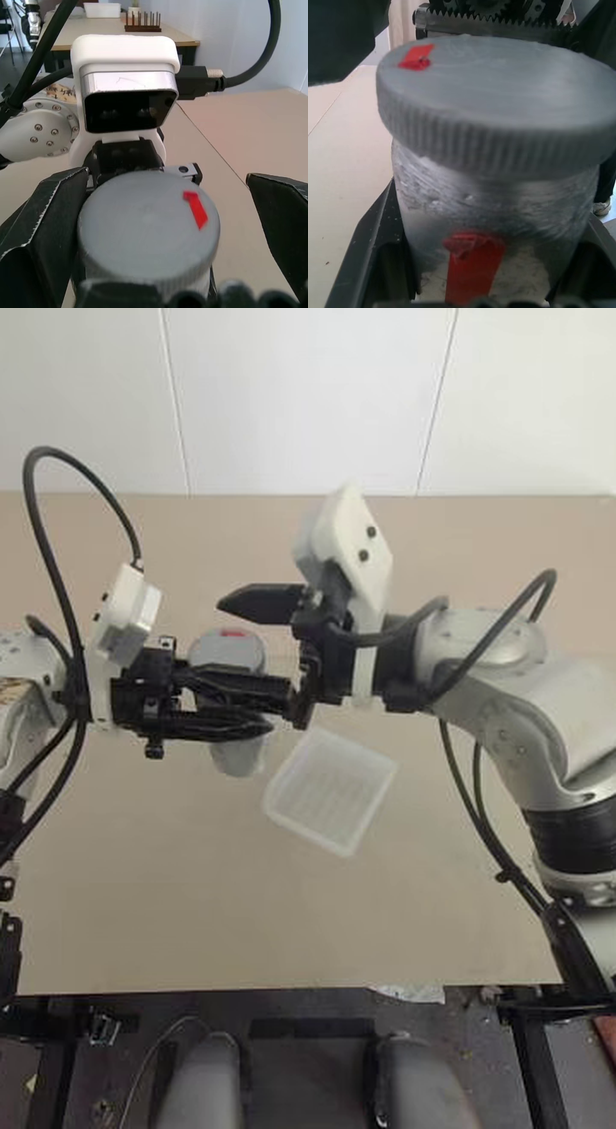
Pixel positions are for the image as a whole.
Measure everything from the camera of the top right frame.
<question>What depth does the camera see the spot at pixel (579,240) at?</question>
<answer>6.3 cm</answer>
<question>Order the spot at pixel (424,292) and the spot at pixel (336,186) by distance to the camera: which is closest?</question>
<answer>The spot at pixel (424,292)</answer>
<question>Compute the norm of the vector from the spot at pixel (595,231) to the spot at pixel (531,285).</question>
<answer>2.1 cm</answer>
